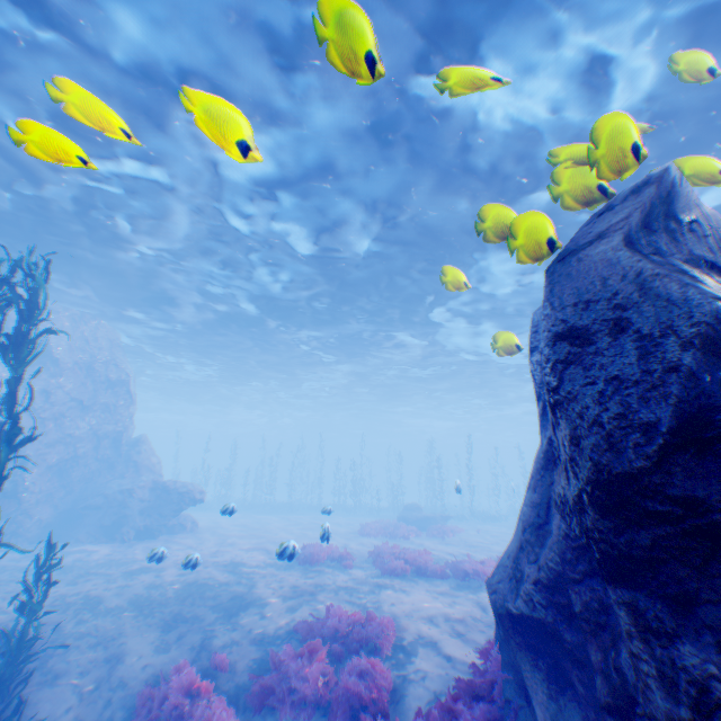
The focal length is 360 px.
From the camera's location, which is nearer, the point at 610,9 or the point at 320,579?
the point at 610,9

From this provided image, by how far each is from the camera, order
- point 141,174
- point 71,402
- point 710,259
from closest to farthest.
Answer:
point 710,259 → point 141,174 → point 71,402

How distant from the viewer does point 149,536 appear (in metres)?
19.6

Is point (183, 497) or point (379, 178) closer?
point (379, 178)

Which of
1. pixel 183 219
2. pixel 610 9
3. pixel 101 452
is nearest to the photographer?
pixel 610 9

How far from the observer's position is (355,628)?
821 centimetres

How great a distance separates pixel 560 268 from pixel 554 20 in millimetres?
7642

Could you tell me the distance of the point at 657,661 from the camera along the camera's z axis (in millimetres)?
2377

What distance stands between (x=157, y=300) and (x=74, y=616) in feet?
50.4

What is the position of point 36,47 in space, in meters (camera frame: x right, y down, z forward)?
(-7.50, -7.24, 8.35)

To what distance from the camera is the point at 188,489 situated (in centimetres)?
2078

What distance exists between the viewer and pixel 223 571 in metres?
13.4

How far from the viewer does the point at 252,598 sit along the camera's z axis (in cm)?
1099

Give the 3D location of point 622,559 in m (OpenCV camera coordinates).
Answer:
(2.00, 1.52, 2.75)

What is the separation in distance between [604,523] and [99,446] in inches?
1021

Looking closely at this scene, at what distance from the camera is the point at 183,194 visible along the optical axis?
12.6m

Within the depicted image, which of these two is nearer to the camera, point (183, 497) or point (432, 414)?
point (183, 497)

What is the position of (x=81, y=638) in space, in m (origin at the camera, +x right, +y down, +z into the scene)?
(-6.91, 6.88, 8.93)

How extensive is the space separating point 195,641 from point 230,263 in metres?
14.0

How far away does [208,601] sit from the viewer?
429 inches

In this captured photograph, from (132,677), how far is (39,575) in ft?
9.76

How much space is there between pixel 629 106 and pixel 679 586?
11591 millimetres

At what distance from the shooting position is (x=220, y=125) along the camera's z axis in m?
3.02
